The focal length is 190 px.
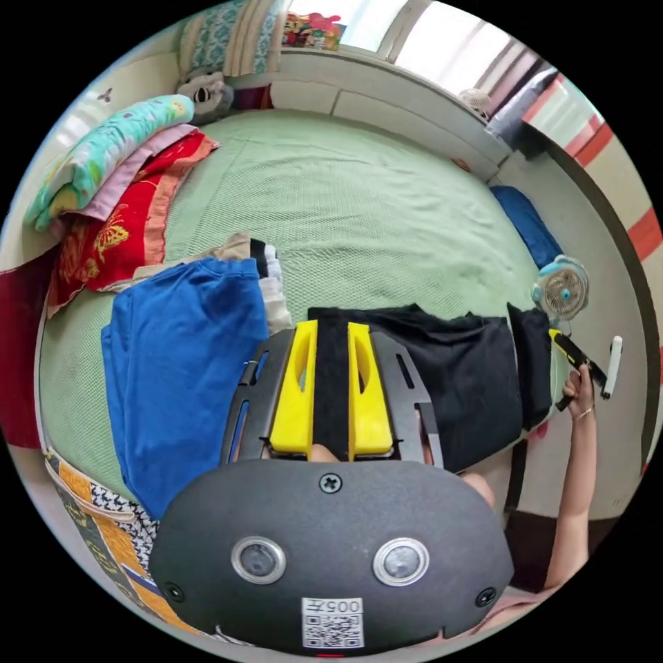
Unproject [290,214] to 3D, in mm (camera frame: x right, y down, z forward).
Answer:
(-111, -295, 408)

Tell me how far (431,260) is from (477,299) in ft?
0.617

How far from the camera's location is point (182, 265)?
20.9 centimetres

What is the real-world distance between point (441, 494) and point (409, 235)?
57.1 cm

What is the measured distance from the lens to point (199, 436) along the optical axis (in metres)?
0.185

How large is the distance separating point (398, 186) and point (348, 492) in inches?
32.95

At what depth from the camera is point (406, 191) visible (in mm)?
575

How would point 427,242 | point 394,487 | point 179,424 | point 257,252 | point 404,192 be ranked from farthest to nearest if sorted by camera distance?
point 404,192 > point 427,242 > point 257,252 > point 179,424 > point 394,487

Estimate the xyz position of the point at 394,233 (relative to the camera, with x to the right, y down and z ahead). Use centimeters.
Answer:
(15.5, -27.7, 46.3)

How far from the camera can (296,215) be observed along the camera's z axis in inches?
16.10

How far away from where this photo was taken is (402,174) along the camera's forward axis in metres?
0.627

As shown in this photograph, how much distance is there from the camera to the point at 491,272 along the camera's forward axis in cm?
54.3

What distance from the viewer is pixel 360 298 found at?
38.2 cm

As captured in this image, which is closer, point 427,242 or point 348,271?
point 348,271

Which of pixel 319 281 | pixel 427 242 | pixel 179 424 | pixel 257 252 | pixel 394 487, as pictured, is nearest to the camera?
pixel 394 487

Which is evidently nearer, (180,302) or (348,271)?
(180,302)

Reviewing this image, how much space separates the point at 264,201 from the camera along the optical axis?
1.340 ft

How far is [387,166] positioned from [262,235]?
0.672 meters

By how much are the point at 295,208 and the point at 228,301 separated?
34.8 cm

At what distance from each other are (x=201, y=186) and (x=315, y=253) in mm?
449

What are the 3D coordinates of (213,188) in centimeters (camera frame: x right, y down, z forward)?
(-35.3, -42.5, 38.9)

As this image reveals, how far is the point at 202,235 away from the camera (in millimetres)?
344

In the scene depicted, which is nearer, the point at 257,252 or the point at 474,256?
the point at 257,252
